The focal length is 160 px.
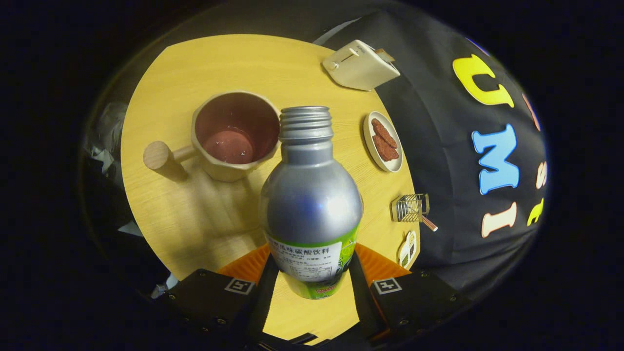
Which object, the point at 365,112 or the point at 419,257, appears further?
the point at 419,257

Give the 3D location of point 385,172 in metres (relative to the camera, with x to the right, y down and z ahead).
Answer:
(0.195, -0.031, 0.417)

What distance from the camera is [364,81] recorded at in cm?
36.6

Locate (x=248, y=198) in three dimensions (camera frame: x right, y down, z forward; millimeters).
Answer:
(-94, 27, 209)

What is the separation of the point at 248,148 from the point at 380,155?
32.6 cm

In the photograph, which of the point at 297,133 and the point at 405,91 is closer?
the point at 297,133

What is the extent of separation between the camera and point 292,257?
0.272 ft

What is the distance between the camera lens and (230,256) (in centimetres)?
17.4

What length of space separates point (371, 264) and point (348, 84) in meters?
0.48

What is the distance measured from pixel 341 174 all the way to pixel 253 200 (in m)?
0.17

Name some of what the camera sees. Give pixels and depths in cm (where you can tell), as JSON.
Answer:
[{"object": "bottle", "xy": [312, 195], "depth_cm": 7.3}, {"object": "small wire holder", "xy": [410, 207]}, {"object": "cream toaster", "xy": [360, 65], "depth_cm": 28.2}, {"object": "little printed card", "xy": [407, 248], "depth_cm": 43.6}, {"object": "cup", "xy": [236, 134], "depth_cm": 19.3}, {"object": "small white plate", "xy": [369, 141], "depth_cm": 36.9}]

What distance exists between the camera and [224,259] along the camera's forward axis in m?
0.17

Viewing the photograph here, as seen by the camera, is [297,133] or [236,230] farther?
[236,230]

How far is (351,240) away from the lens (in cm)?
8.8

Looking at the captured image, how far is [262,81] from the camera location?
26.0 centimetres

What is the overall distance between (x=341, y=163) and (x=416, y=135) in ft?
1.68

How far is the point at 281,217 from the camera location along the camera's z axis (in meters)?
0.07

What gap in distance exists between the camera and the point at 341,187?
7.9 centimetres
